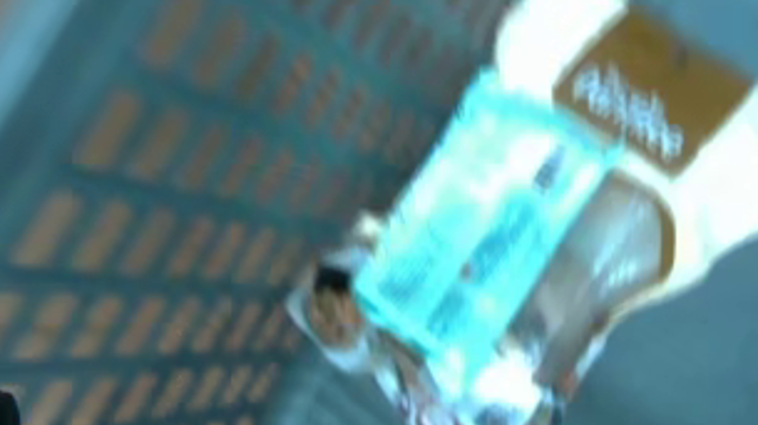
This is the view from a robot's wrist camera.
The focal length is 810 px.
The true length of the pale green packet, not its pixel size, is 11.9 cm.
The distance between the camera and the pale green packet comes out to 35.1 cm.
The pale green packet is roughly 7.0 cm across.
